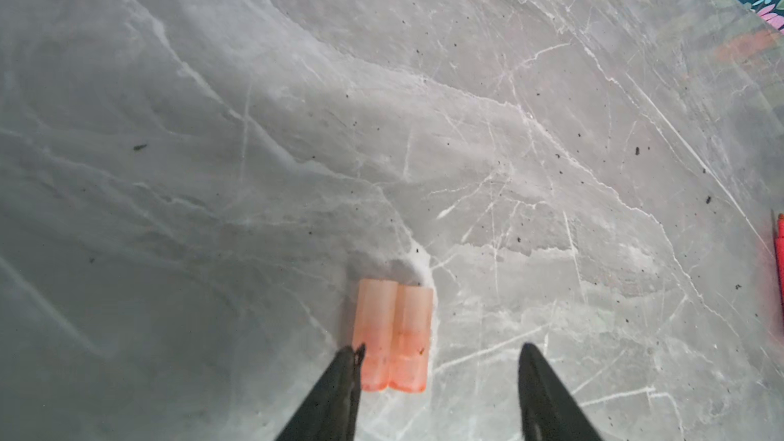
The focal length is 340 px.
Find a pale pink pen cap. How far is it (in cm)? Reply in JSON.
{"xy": [415, 302], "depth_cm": 13.8}
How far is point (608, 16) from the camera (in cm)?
28.1
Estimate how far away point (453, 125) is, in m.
0.181
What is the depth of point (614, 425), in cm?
19.1
